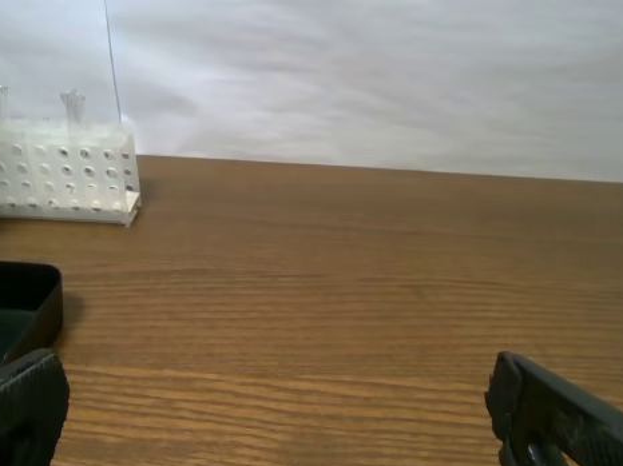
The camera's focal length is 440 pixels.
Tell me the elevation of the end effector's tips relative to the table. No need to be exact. 17 centimeters
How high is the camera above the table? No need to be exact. 25 centimeters
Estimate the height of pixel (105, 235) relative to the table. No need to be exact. 0 centimeters
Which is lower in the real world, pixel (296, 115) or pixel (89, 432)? Pixel (89, 432)
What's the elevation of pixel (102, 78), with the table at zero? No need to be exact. 10 centimeters
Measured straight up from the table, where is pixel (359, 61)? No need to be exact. 14 centimeters
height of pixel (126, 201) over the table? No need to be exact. 3 centimeters
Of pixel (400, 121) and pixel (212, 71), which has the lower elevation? Pixel (400, 121)
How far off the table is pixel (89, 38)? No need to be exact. 15 centimeters
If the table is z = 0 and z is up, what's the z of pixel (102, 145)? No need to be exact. 9 centimeters
